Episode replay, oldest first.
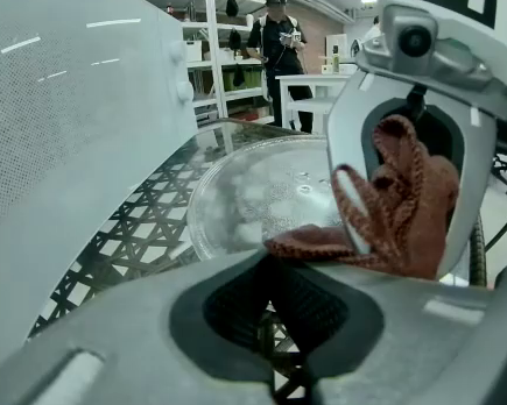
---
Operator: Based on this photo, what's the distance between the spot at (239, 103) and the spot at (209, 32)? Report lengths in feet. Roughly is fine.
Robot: 4
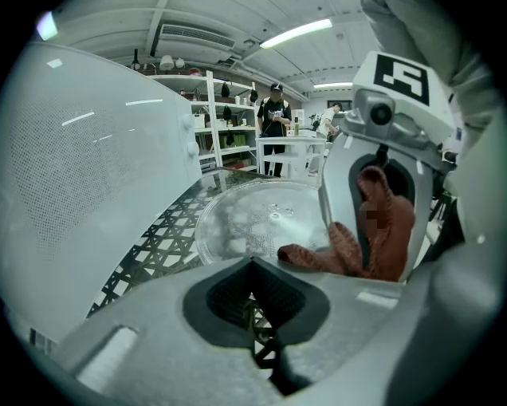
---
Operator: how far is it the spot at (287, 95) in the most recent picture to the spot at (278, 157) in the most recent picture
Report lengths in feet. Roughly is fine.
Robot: 14
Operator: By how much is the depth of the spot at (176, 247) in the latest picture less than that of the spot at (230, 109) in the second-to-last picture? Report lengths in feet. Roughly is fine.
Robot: 8
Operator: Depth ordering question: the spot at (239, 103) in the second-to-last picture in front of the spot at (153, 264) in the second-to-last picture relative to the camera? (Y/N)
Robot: N
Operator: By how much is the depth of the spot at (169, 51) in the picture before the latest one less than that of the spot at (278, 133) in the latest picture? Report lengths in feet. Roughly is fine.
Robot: 5
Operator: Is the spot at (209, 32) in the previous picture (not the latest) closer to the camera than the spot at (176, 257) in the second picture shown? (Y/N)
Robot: N
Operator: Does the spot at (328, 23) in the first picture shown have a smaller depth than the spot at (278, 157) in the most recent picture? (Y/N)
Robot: N
